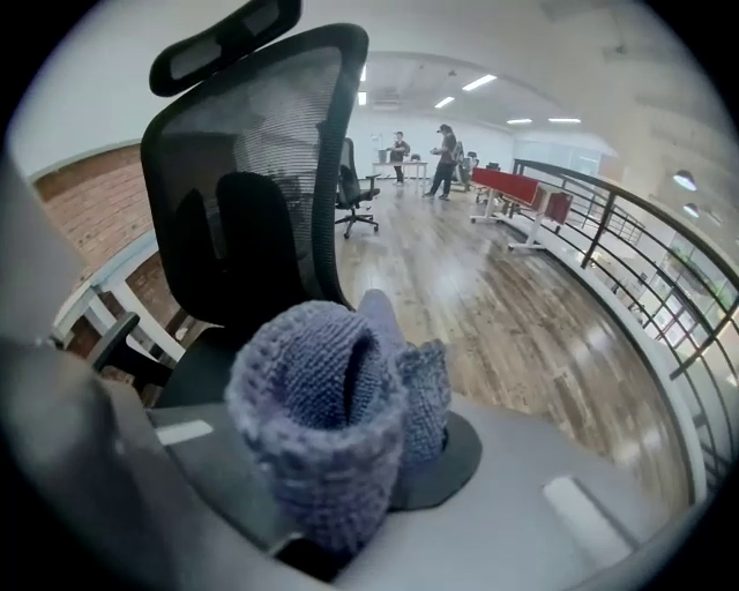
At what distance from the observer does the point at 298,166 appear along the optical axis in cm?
19.9

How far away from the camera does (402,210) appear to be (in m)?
2.706

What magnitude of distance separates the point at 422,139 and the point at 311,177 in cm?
571.7

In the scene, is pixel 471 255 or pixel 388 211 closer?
pixel 471 255

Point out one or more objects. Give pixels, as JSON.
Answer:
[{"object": "dark railing", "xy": [612, 242]}, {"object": "blue knitted cloth", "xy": [329, 404]}]

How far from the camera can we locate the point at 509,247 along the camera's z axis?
5.412 feet

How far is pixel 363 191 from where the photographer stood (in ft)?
5.680

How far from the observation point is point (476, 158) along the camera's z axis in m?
3.550

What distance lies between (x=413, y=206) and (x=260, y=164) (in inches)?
126.95

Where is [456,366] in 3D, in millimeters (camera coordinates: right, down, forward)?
(417, 354, 765)

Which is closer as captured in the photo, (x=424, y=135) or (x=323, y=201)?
(x=323, y=201)

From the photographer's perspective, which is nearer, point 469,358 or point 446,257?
point 469,358

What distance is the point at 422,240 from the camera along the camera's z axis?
182.5 centimetres

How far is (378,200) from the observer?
3369mm

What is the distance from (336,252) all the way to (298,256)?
150.1 centimetres

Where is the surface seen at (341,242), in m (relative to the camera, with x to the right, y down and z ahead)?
(-0.326, -0.558, 1.854)

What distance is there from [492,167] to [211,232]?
5.648m

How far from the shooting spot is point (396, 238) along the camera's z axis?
1.886m
